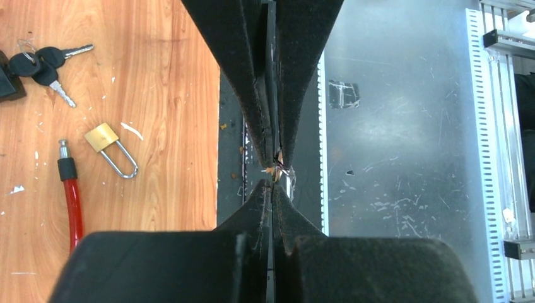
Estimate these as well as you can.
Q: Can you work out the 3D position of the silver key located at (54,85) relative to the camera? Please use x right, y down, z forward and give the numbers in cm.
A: (-26.3, -8.3, 32.5)
